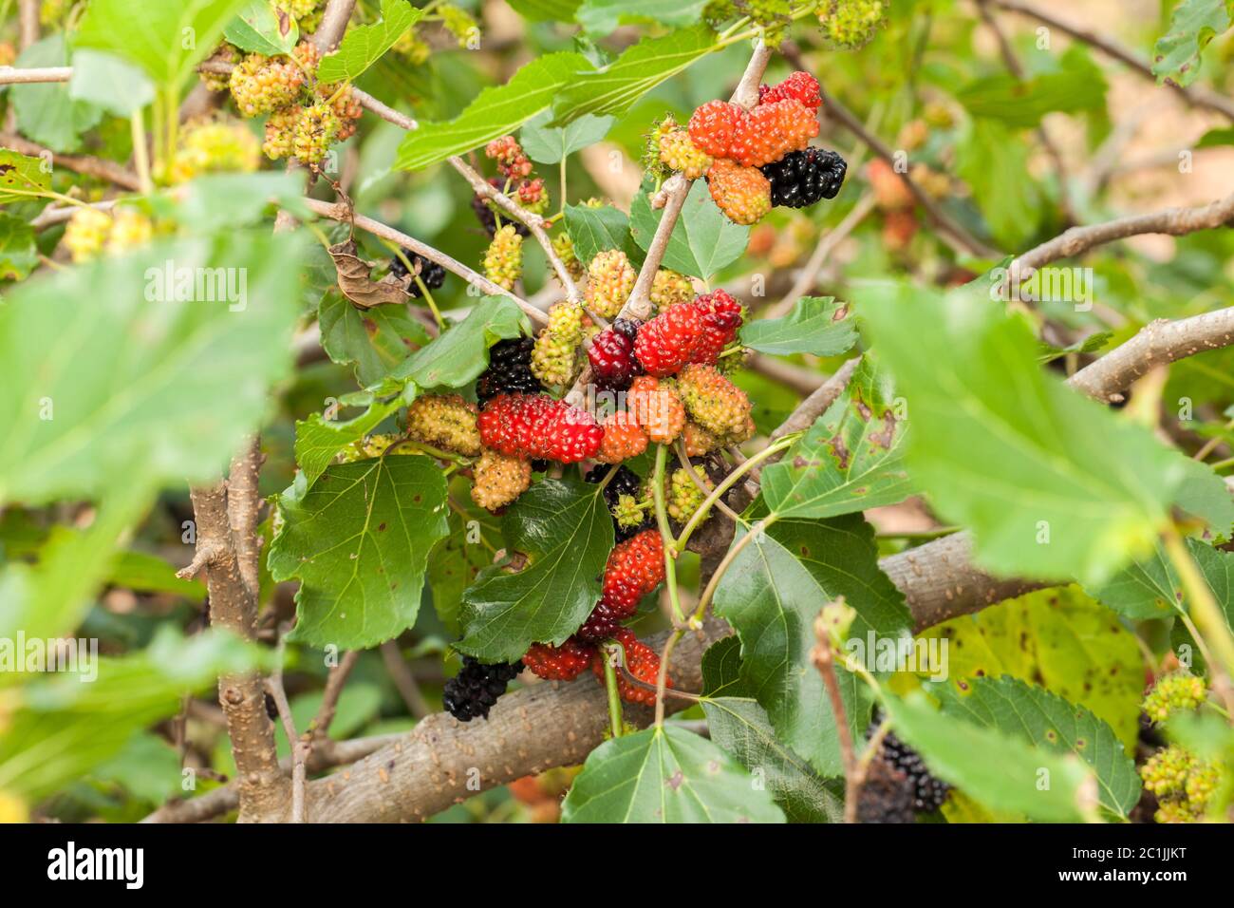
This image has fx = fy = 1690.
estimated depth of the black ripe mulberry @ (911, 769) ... 365 mm.
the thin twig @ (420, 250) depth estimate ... 373 mm.
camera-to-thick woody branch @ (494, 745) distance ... 401 mm.
